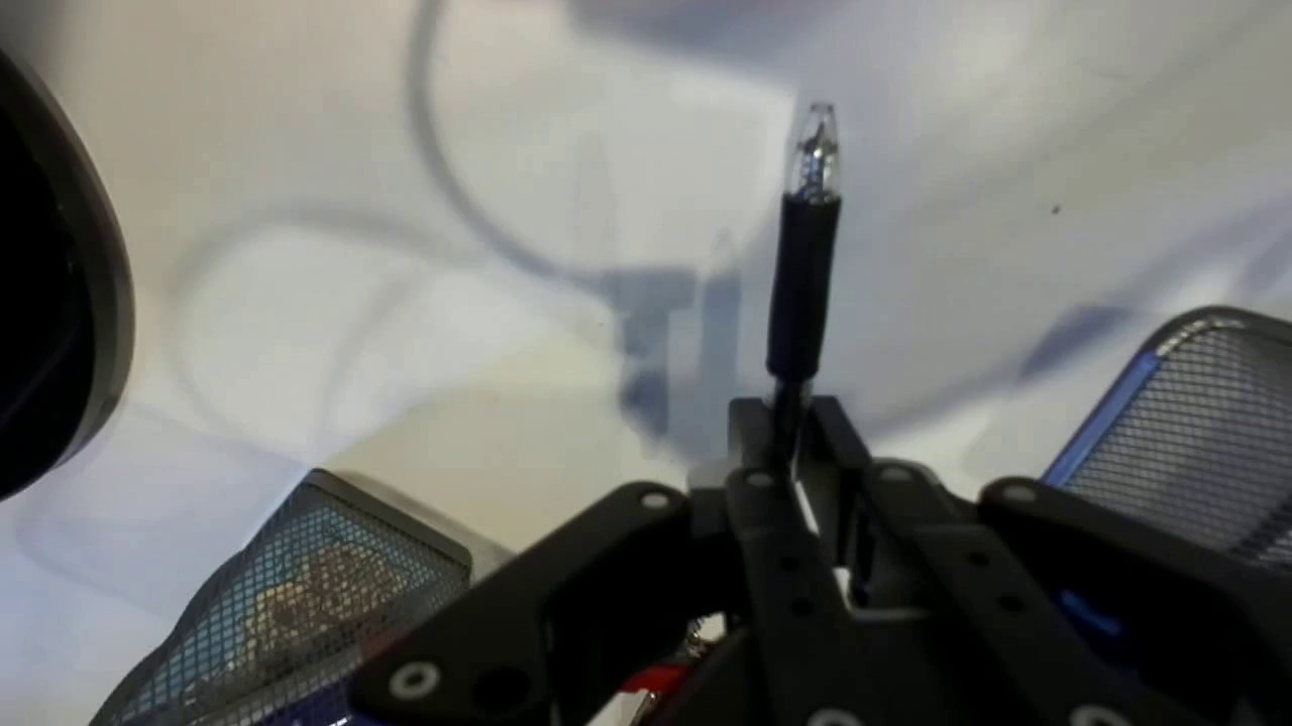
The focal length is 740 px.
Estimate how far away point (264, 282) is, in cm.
22.0
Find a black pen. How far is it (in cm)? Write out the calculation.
Pixel: (810, 203)
Opposite edges: (773, 283), (829, 289)
Apparent span = sqrt((829 - 773)^2 + (289 - 283)^2) = 56 px
Real span ≈ 1.1 cm
Distance = focal length * real span / apparent span = 740 * 1.1 / 56 = 14.5 cm
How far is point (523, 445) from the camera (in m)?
0.25
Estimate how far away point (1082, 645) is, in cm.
7.9
